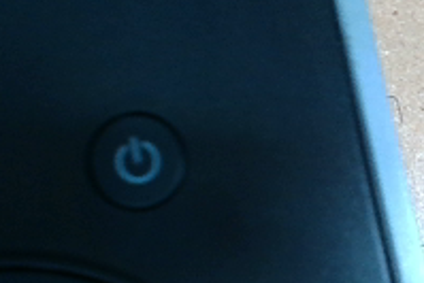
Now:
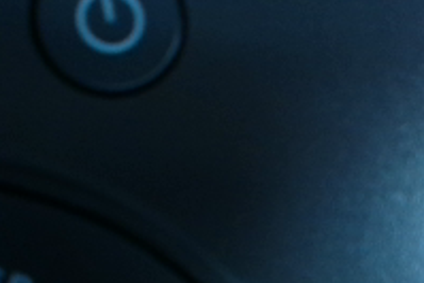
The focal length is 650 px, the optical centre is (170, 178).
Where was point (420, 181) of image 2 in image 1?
[341, 264]
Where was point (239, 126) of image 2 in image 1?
[221, 229]
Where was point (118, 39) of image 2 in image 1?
[142, 173]
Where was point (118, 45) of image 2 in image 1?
[141, 177]
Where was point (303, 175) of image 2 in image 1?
[263, 261]
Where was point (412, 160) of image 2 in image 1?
[336, 250]
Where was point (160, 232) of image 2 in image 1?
out of view
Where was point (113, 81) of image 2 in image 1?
[139, 201]
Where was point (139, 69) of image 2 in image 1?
[156, 192]
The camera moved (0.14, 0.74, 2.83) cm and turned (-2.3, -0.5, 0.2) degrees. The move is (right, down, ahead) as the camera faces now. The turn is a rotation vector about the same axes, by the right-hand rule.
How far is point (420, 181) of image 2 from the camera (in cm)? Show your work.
In image 1: (341, 264)
Lens distortion: small
Without the rotation = (341, 264) rotated by (2.3, 0.5, -0.2) degrees = (347, 237)
Shift in x = 347 - 420 = -73 px
Pixels from centre = 347 - 170 = 177 px
Depth = (focal length * move right - pixels from centre * move ahead) / shift = (650 * 0.14 - 177 * 2.83) / (-73) = (91 - 500.91) / (-73) = -409.91 / (-73) = 5.6 cm
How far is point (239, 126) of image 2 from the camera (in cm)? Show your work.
In image 1: (221, 229)
Lens distortion: small
Without the rotation = (221, 229) rotated by (2.3, 0.5, -0.2) degrees = (227, 203)
Shift in y = 203 - 126 = 77 px
Pixels from centre = 203 - 178 = 25 px
Depth = (focal length * move down - pixels from centre * move ahead) / shift = (650 * 0.74 - 25 * 2.83) / 77 = (481 - 70.75) / 77 = 410.25 / 77 = 5.3 cm
